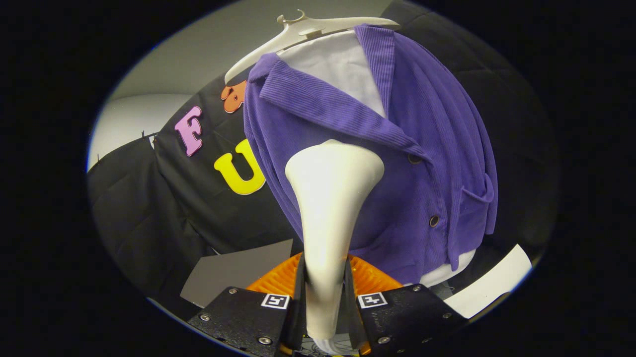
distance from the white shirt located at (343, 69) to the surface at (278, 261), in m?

0.462 meters

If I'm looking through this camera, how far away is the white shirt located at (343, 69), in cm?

17.6 centimeters

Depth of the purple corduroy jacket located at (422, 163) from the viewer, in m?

0.186 meters

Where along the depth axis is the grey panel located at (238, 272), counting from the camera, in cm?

35.0 centimeters

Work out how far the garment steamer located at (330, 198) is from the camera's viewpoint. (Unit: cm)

12.9 centimeters

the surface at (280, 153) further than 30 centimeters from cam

no

